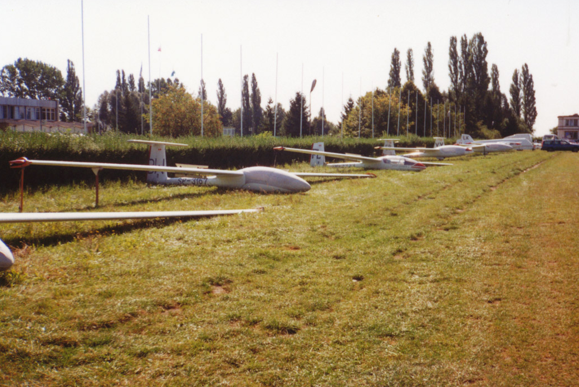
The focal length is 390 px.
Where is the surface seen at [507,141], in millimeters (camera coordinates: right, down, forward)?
(24415, -5796, 43258)

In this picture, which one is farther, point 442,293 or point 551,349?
point 442,293

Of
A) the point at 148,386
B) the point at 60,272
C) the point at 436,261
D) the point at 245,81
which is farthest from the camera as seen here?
the point at 245,81

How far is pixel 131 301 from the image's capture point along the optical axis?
13.7 ft

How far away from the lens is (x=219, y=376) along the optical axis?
9.79 feet

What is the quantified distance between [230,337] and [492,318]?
267cm

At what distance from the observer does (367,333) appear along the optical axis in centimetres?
367

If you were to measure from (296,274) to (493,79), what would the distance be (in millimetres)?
84736

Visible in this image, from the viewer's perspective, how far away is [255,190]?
12.4 meters

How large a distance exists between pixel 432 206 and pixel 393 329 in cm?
712

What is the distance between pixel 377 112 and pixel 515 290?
48.7 metres

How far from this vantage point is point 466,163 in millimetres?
24588

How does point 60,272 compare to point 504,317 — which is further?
point 60,272

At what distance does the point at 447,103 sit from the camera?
219 ft

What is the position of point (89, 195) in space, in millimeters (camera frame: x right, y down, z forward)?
(-5757, 65, 11264)

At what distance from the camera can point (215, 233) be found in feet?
23.5

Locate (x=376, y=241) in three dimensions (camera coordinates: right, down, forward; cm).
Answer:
(156, 86, 692)

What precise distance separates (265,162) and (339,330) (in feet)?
60.1

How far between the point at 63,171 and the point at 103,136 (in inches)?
123

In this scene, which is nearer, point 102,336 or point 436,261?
point 102,336

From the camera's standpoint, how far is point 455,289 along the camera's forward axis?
4750 mm

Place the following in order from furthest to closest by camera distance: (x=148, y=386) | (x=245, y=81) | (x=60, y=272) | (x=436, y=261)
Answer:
1. (x=245, y=81)
2. (x=436, y=261)
3. (x=60, y=272)
4. (x=148, y=386)

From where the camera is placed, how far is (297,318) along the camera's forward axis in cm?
398
